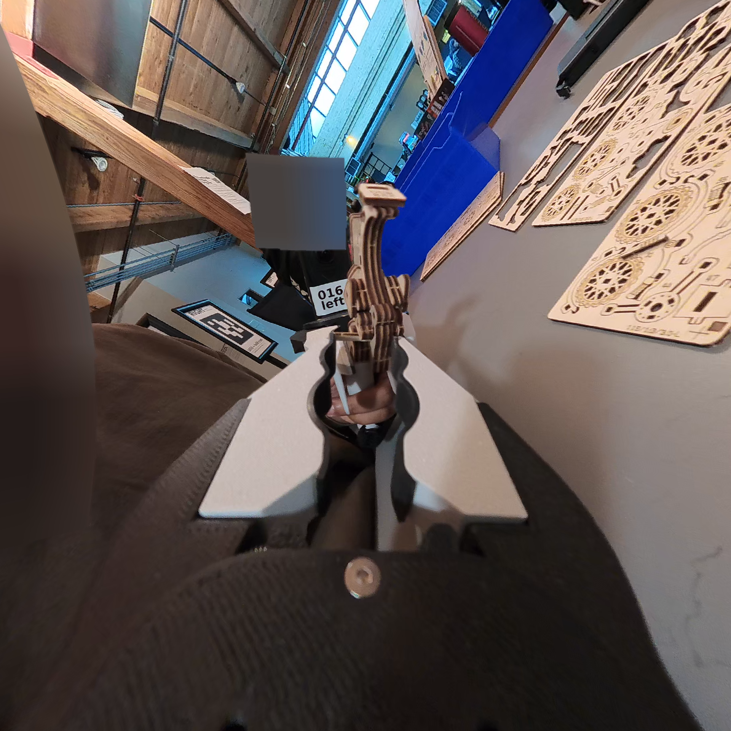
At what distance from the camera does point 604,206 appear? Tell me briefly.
In camera coordinates, point 604,206 has a depth of 20.8 cm.
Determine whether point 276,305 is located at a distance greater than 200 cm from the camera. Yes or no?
no
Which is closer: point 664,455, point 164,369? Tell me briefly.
Of point 664,455 and point 164,369, the shallower in depth is point 664,455.
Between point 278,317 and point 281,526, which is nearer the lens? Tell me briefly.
Comparing point 281,526 with point 278,317, the nearer to the camera is point 281,526.
